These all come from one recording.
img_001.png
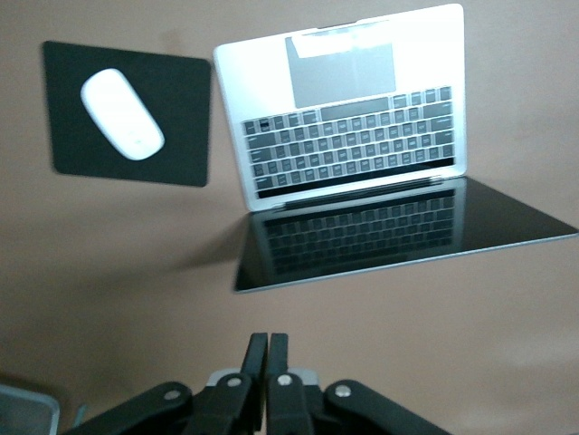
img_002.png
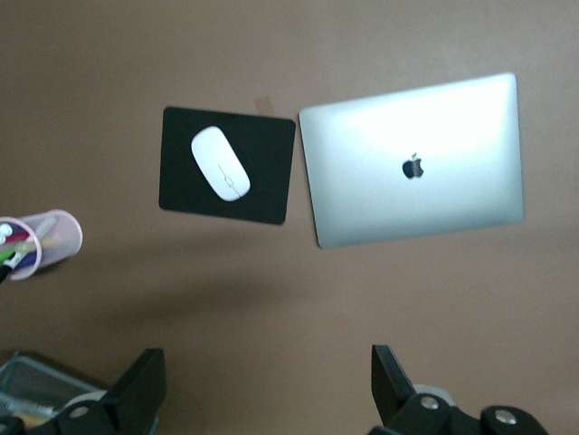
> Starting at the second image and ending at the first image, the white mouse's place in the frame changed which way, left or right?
left
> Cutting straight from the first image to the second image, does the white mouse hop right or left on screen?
right
